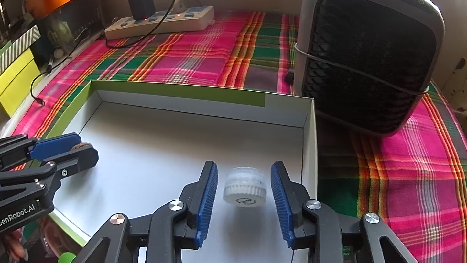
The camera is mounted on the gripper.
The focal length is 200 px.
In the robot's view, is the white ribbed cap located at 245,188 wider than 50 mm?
No.
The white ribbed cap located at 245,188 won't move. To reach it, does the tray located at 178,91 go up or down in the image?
Down.
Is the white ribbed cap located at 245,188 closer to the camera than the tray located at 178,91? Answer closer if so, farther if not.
Closer.
